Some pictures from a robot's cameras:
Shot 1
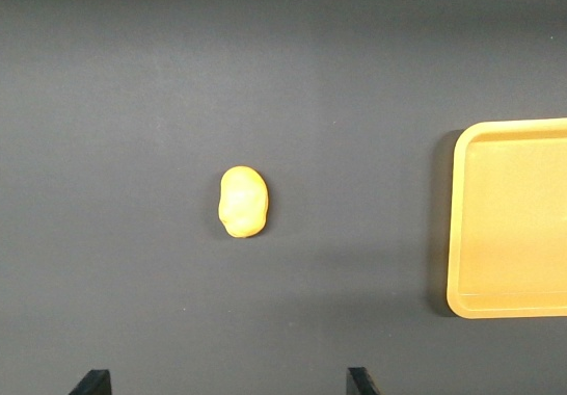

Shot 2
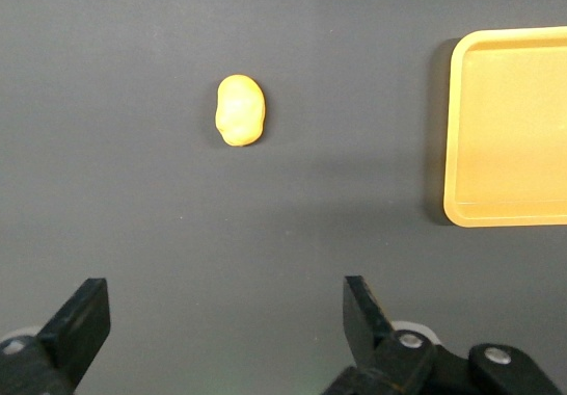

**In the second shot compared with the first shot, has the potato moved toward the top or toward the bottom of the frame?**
toward the top

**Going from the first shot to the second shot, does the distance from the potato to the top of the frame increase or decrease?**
decrease

